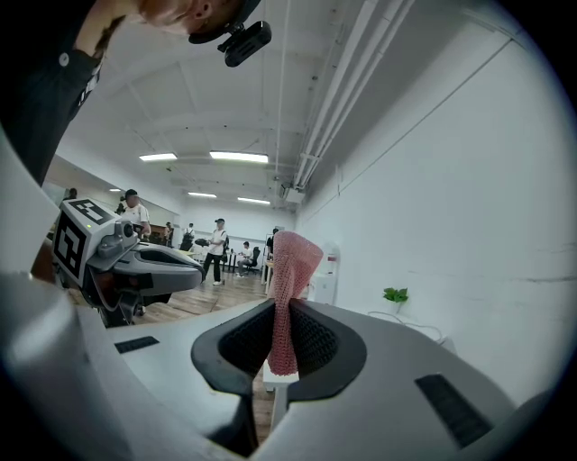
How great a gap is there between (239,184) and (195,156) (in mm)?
1883

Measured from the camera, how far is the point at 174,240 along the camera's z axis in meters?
5.005

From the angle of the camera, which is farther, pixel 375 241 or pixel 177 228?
pixel 177 228

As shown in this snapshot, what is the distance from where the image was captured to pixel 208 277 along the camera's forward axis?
373.7 centimetres

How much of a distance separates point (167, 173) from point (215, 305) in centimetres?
521.0

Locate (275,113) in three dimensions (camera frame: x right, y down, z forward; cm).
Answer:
(-22.6, -226.8, 213.5)

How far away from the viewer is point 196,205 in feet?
17.386

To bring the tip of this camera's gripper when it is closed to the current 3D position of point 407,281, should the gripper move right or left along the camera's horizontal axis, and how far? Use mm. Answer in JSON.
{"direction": "right", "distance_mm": 865}

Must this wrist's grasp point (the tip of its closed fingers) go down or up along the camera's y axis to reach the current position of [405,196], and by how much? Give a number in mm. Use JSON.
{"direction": "up", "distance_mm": 333}

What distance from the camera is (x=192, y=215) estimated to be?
205.88 inches

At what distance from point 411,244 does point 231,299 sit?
9.912 ft

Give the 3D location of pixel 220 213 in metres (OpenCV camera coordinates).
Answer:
(-2.799, -0.753, 5.367)

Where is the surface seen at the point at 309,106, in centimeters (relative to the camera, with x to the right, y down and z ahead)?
(40.6, -226.4, 193.6)

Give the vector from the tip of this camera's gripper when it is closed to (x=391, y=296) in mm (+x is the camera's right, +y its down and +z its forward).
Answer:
(747, 408, 666)

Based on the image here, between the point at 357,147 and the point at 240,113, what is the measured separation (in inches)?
90.59

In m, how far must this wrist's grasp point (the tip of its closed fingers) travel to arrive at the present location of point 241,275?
5.321

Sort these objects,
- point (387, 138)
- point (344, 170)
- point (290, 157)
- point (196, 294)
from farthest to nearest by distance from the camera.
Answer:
1. point (290, 157)
2. point (196, 294)
3. point (344, 170)
4. point (387, 138)

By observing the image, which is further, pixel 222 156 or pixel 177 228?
pixel 177 228

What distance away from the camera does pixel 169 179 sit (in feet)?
13.969

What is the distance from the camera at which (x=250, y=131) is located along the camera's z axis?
2.572 meters

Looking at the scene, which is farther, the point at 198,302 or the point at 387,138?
the point at 198,302

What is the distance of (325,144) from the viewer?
1.883 meters

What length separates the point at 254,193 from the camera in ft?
17.224

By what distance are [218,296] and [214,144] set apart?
369.3cm

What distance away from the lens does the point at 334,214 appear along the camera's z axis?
7.391ft

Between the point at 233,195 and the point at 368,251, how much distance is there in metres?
5.284

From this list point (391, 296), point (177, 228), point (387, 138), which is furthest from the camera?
point (177, 228)
